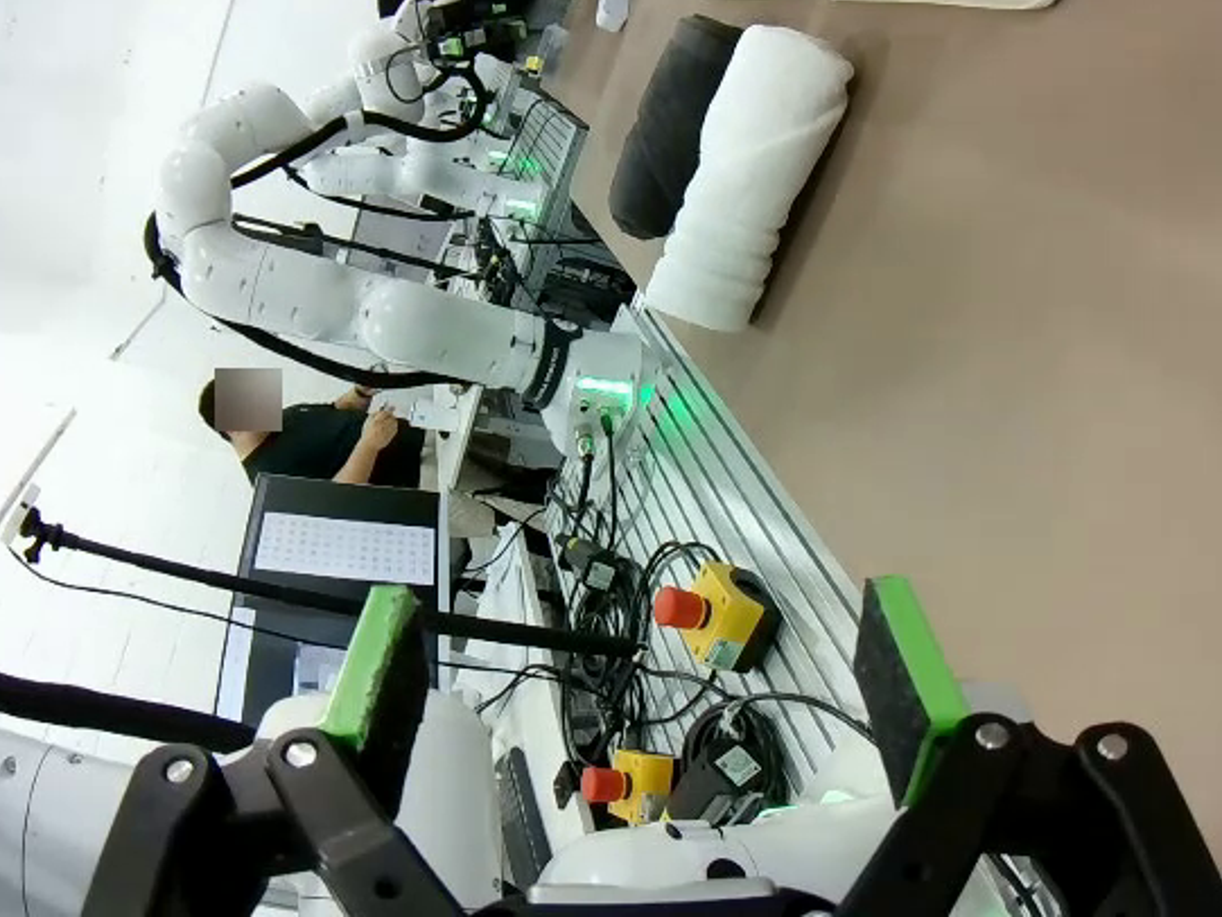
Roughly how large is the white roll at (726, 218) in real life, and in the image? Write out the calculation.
Actual span ≈ 21.6 cm
Opposite edges: (682, 318), (808, 37)
Apparent span = √((808 − 682)² + (318 − 37)²) = 308 px
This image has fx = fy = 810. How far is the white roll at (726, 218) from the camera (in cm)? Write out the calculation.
Depth = focal length × actual span / apparent span = 810 × 21.6 / 308 = 56.8 cm
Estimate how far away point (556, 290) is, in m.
2.226
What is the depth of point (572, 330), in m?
1.158
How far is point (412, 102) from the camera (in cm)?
114.0
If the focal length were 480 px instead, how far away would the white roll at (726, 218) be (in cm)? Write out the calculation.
Depth = focal length × actual span / apparent span = 480 × 21.6 / 308 = 33.7 cm
